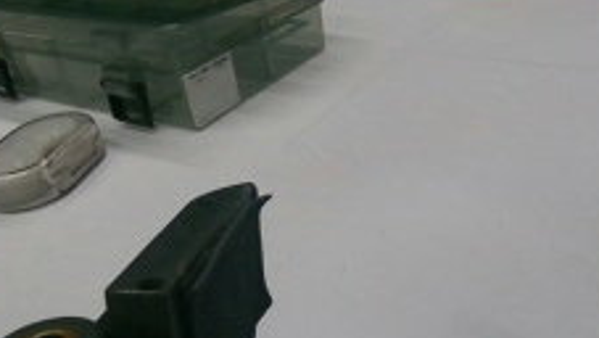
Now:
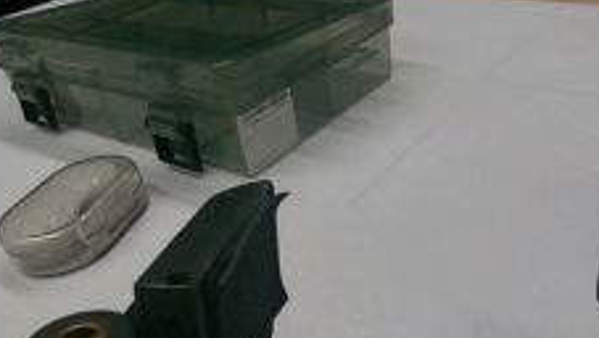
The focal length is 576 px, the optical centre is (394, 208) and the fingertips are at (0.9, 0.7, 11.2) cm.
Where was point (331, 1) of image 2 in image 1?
out of view
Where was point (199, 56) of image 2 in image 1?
[148, 22]
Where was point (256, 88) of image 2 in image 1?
[200, 51]
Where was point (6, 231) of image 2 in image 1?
out of view
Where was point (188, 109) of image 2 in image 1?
[139, 69]
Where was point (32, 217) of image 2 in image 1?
[1, 160]
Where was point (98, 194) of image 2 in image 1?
[60, 142]
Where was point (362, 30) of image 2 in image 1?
[295, 4]
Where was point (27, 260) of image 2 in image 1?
out of view
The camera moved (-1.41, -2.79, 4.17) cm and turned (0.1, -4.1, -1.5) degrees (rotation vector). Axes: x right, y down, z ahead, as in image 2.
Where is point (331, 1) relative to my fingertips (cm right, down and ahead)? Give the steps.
Same point in image 1: out of view, so can't triangulate
Depth by eye ≈ 33.2 cm
Right of the camera = (x - centre x) × depth / focal length = (331 - 394) × 33.2 / 576 = -3.6 cm
Down from the camera = (y - centre y) × depth / focal length = (1 - 208) × 33.2 / 576 = -11.9 cm
From the fingertips = (right, down, depth) - fingertips = (-3.6, -11.9, 33.2) - (0.9, 0.7, 11.2) = (-4.5, -12.6, 22.0) cm
Between the fingers? no
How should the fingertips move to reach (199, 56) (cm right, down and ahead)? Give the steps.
Same point in image 1: (148, 22)
Lens distortion: small
Corrected for the turn = (148, 22) rotated by (-0.1, 4.1, 1.5) degrees = (200, 22)
Shift in y = 22 - 56 = -34 px
Pixels from centre = 22 - 208 = -186 px
Depth = (focal length × move down - pixels from centre × move ahead) / shift = (576 × (-2.79) - (-186) × 4.17) / (-34) = (-1607.04 - (-775.62)) / (-34) = -831.42 / (-34) = 24.5 cm
Right of the camera = (x - centre x) × depth / focal length = (199 - 394) × 24.5 / 576 = -8.3 cm
Down from the camera = (y - centre y) × depth / focal length = (56 - 208) × 24.5 / 576 = -6.5 cm
From the fingertips = (right, down, depth) - fingertips = (-8.3, -6.5, 24.5) - (0.9, 0.7, 11.2) = (-9.2, -7.2, 13.3) cm
Between the fingers? no
